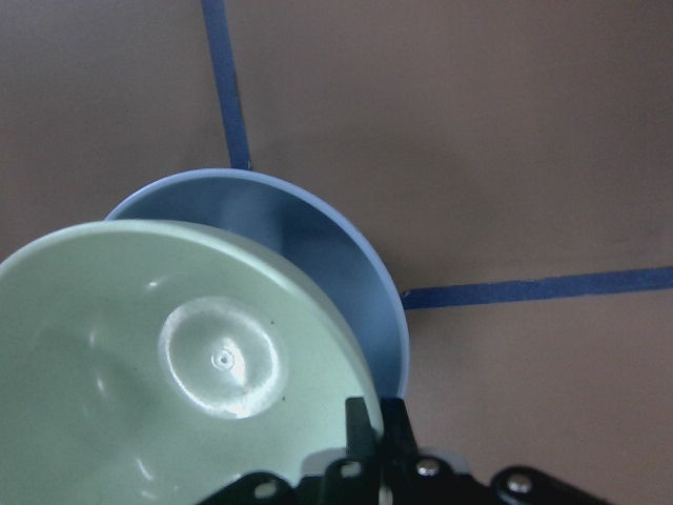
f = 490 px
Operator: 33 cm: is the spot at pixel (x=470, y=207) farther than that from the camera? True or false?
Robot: false
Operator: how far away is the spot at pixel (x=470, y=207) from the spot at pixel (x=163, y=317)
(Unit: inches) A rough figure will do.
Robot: 5 in
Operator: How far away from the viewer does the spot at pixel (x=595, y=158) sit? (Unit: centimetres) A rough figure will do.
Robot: 20 cm
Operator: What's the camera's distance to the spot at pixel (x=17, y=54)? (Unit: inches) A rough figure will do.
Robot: 9 in
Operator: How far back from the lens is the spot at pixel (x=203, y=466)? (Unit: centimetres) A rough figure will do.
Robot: 20 cm
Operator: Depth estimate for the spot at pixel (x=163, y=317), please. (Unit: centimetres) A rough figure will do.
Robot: 19 cm
